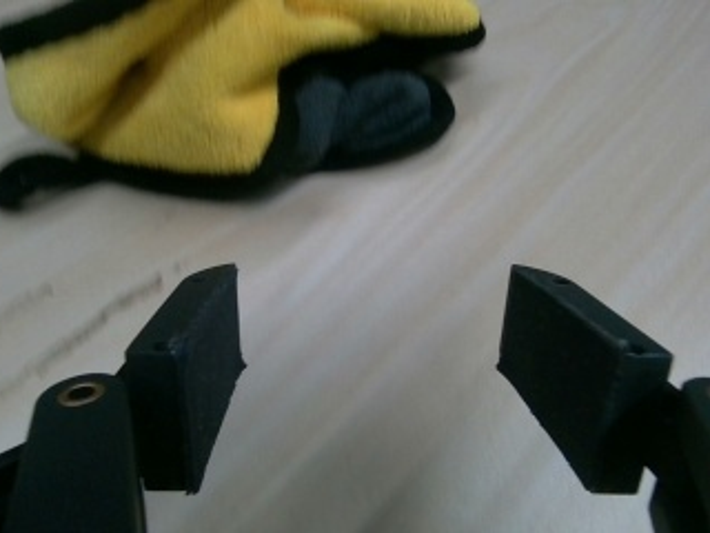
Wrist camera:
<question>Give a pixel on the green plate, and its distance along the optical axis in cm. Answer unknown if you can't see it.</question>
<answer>unknown</answer>
